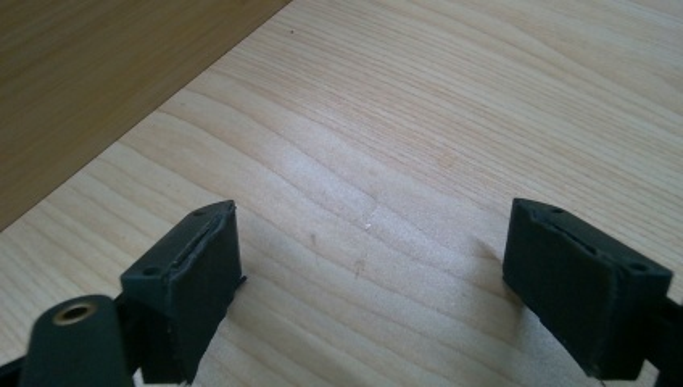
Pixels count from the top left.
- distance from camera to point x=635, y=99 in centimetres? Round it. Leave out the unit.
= 14
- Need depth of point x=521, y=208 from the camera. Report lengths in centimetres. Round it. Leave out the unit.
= 8
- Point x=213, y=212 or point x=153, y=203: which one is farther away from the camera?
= point x=153, y=203
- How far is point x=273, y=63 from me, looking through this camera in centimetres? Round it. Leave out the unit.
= 14
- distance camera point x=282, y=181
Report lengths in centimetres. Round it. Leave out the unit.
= 12
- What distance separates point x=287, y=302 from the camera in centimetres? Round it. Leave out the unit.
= 10
